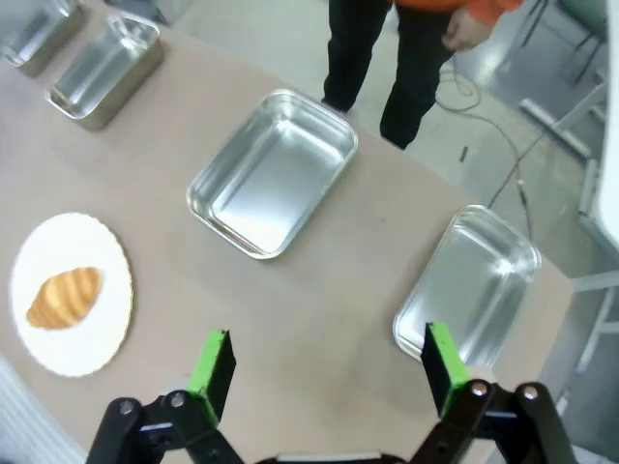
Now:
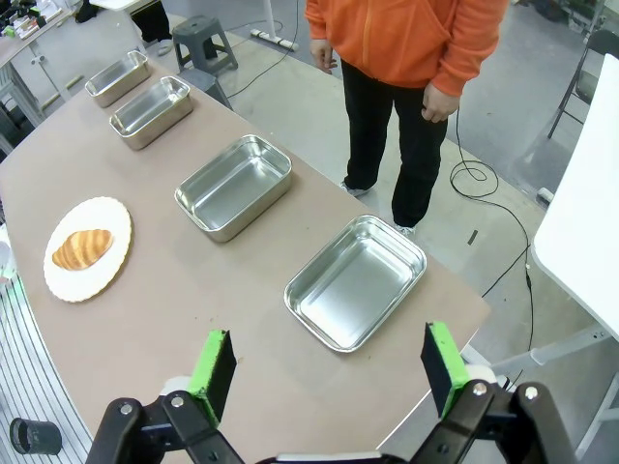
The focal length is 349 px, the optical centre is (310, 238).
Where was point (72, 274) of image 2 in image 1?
[61, 334]
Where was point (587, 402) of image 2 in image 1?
[585, 315]
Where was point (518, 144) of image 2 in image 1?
[495, 53]
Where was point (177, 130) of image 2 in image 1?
[149, 91]
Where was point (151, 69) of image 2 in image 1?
[87, 10]
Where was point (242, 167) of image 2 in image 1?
[265, 138]
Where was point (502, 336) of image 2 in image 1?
hidden
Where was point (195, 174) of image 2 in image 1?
[209, 164]
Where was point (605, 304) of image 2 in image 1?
out of view
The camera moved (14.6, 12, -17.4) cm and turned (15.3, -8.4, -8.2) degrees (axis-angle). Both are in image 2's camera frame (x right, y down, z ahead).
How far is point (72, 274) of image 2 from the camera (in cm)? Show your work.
Same point in image 1: (61, 334)
Lens distortion: too large to triangulate
Estimated depth ≈ 54.7 cm
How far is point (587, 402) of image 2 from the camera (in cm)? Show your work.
Same point in image 1: (585, 315)
Lens distortion: too large to triangulate
Estimated depth ≈ 108.3 cm
